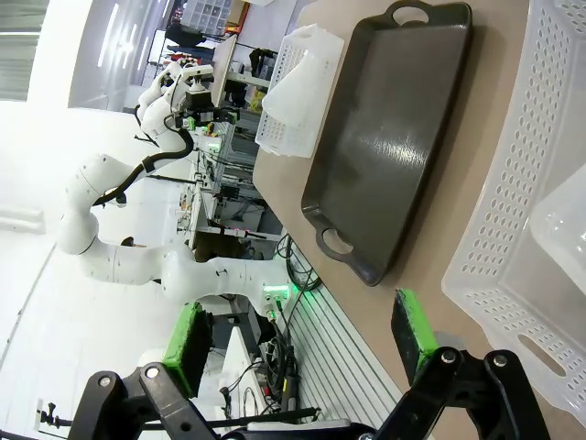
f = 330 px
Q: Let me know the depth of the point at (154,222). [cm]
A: Close to 349.7 centimeters.
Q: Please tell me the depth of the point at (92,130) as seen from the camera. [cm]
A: Depth: 313.7 centimeters.
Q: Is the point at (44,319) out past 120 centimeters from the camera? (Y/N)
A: Y
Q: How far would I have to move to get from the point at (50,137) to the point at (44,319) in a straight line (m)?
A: approx 2.001 meters
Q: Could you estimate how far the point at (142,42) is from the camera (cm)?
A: I'd estimate 401.7 centimeters.
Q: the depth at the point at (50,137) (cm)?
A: The point at (50,137) sits about 289.2 centimeters away.
